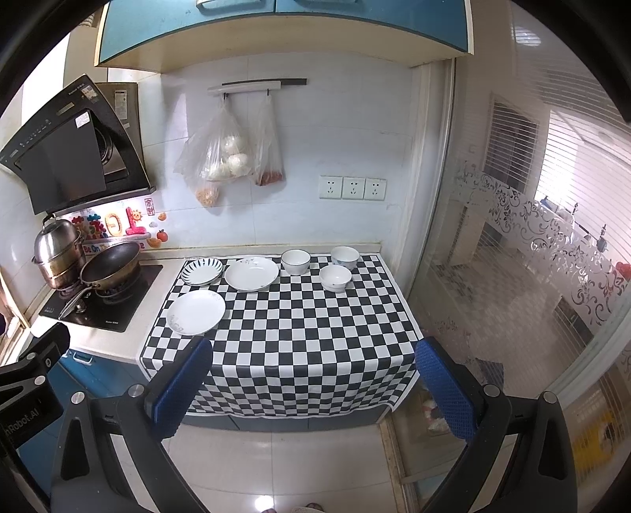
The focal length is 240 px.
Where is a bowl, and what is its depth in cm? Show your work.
Position in the image: (334, 276)
Edges: (319, 273), (348, 282)
Span in the image = sqrt((348 - 319)**2 + (282 - 273)**2) = 30 px
Physical span ~ 11.2 cm
Depth = focal length * physical span / span in the image = 240 * 11.2 / 30 = 89.6 cm
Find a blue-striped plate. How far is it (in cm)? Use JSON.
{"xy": [198, 273], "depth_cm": 92.0}
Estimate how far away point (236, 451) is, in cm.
94.1
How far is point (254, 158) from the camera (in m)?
0.74
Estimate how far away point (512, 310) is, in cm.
42.3
